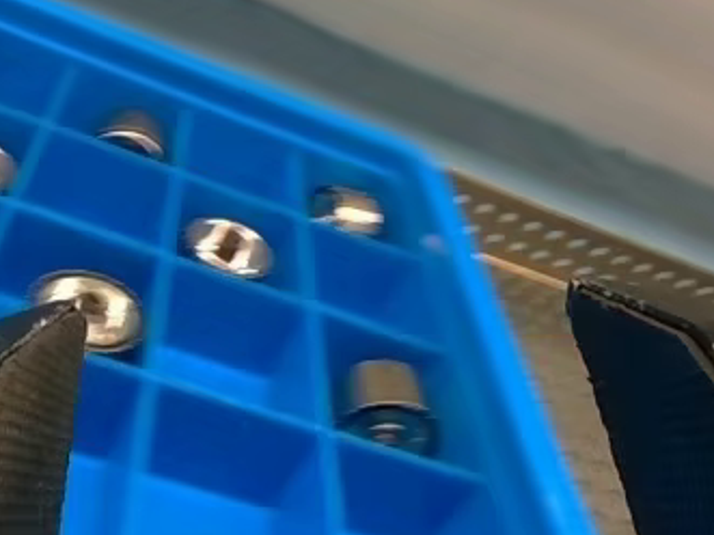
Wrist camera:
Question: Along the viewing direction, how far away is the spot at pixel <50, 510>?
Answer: About 88 millimetres

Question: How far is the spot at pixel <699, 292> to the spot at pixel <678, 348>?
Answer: About 476 millimetres

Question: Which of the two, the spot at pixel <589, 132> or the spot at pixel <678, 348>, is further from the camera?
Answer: The spot at pixel <589, 132>

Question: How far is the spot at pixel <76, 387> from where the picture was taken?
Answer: About 99 millimetres

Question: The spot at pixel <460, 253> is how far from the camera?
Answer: About 309 millimetres

